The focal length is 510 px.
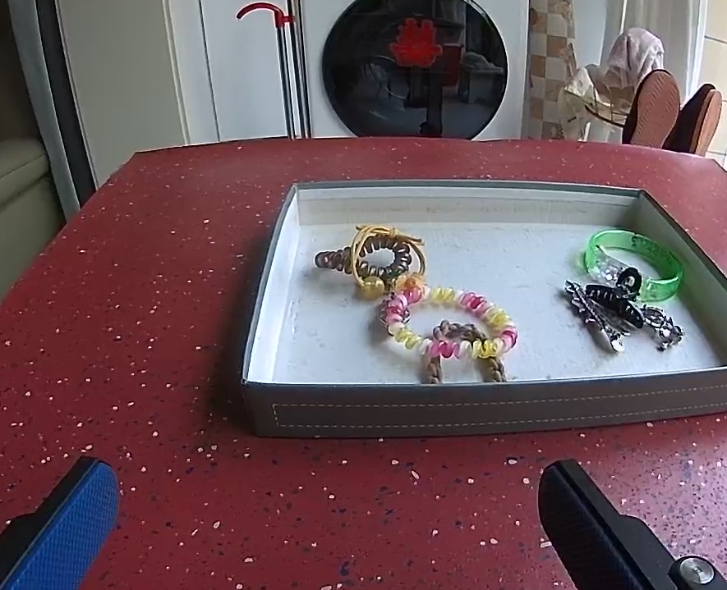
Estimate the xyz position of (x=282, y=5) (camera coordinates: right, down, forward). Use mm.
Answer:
(-168, -648, 988)

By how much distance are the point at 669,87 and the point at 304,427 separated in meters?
1.03

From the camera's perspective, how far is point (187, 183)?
19.09 inches

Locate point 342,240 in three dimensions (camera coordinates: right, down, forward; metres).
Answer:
(-0.015, -0.040, 0.369)

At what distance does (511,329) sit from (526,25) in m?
1.24

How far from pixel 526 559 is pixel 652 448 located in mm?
92

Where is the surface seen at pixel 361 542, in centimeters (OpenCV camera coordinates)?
(0.0, 9.9, 18.5)

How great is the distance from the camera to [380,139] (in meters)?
0.57

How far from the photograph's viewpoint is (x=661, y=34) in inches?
39.54

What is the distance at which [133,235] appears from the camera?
15.81 inches

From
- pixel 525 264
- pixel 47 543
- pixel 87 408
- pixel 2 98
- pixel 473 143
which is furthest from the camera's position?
pixel 2 98

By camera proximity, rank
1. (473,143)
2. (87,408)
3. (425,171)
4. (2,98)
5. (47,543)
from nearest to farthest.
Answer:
(47,543) < (87,408) < (425,171) < (473,143) < (2,98)

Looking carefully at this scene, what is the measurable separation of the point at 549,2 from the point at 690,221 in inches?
43.90

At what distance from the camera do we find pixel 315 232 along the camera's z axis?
1.249 ft

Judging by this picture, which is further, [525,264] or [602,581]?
[525,264]

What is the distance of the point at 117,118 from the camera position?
1.01 meters

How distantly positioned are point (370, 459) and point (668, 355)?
7.34 inches

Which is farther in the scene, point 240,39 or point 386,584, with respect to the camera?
point 240,39

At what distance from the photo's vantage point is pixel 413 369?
261 mm

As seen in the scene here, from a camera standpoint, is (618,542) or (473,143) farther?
(473,143)

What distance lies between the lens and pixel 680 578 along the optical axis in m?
0.06

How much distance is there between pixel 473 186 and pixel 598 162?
0.780 ft

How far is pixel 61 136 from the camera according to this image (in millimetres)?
1021
